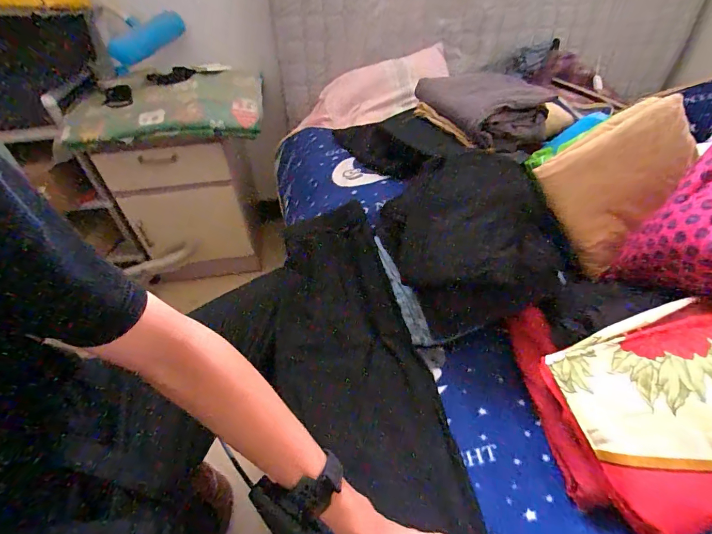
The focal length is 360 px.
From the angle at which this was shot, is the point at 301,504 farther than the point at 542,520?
No

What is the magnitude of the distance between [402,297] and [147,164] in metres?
1.04

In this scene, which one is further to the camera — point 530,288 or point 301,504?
point 530,288

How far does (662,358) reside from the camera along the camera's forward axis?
46.8cm

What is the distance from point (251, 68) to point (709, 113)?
5.344 ft

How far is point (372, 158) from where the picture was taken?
0.94 m

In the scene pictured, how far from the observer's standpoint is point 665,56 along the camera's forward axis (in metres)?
1.31

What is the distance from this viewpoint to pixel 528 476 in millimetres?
494

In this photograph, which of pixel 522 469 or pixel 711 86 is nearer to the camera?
pixel 522 469

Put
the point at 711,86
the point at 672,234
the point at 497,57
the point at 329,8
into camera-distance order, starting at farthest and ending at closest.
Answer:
the point at 497,57 > the point at 329,8 > the point at 711,86 > the point at 672,234

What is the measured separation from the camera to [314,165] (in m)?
1.02

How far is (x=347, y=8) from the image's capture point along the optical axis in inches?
52.11

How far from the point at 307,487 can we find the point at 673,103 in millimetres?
837

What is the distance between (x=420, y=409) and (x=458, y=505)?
0.431 ft

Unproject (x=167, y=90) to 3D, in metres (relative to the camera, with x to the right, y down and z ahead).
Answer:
(-0.655, -0.613, 1.242)

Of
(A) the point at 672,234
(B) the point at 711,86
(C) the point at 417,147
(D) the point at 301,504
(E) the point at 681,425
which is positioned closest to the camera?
(D) the point at 301,504

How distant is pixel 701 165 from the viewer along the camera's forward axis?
0.55 metres

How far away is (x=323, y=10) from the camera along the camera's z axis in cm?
135.9

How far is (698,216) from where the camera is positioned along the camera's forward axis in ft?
1.67

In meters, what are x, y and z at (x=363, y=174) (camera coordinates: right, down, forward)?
(0.019, -0.232, 0.899)

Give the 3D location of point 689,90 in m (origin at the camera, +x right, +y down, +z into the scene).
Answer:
(1.057, -0.559, 1.133)

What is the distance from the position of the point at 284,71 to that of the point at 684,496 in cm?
168.4

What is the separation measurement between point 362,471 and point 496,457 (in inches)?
7.58
